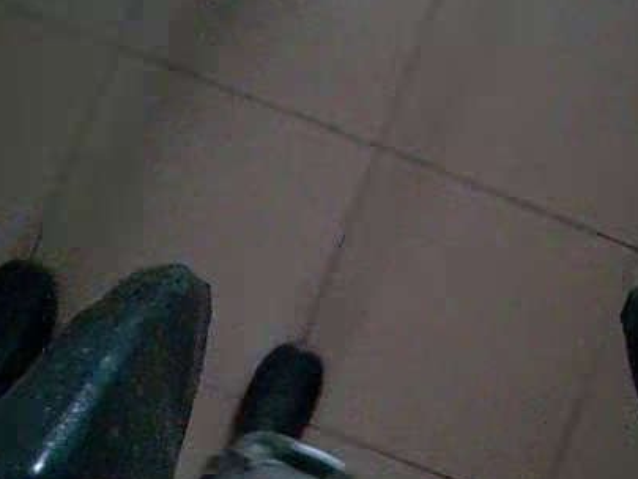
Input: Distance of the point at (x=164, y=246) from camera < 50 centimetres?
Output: no
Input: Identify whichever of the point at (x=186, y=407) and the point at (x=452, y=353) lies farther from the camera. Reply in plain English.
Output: Comparing how far the point at (x=186, y=407) and the point at (x=452, y=353) are from the camera, the farther is the point at (x=452, y=353).
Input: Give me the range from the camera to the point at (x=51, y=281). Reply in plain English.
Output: Measured from the camera, the point at (x=51, y=281) is 63.8 centimetres away.
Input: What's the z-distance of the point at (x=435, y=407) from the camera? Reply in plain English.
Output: The point at (x=435, y=407) has a depth from the camera of 65.5 centimetres.
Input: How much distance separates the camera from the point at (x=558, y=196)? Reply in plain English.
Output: Relative to the camera, the point at (x=558, y=196) sits at a depth of 68.4 centimetres.
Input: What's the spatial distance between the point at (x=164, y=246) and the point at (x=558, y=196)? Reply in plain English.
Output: The actual distance between the point at (x=164, y=246) and the point at (x=558, y=196) is close to 42.2 centimetres.
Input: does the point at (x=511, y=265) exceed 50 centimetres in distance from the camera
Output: yes
